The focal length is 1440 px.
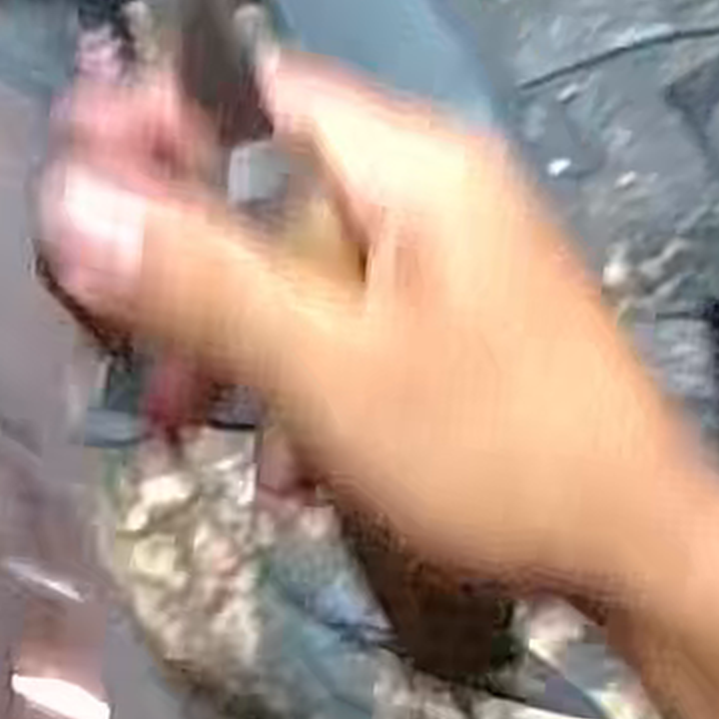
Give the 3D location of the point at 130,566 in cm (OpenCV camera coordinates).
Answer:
(-9.5, 8.7, 60.5)

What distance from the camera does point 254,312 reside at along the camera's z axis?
265mm

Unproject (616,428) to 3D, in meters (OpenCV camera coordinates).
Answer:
(0.048, 0.013, 0.265)

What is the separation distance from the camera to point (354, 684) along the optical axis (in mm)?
590

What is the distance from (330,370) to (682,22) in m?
0.431

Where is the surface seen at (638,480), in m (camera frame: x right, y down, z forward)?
(0.052, 0.022, 0.262)

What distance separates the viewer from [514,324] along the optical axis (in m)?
0.269

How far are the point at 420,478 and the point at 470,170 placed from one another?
0.061 meters

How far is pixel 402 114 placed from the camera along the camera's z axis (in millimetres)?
284

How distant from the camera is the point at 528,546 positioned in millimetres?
262

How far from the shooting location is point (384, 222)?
27.7cm

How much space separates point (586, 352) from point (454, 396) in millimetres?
28

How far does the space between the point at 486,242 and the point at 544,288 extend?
0.014 metres

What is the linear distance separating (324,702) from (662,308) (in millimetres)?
220

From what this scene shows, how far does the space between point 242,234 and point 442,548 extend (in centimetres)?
6.8

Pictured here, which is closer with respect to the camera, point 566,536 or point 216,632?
point 566,536

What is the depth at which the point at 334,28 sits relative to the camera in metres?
0.640

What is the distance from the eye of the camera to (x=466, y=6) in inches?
25.18

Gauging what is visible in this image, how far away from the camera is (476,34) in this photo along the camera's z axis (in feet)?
2.085

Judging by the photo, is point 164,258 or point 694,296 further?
point 694,296
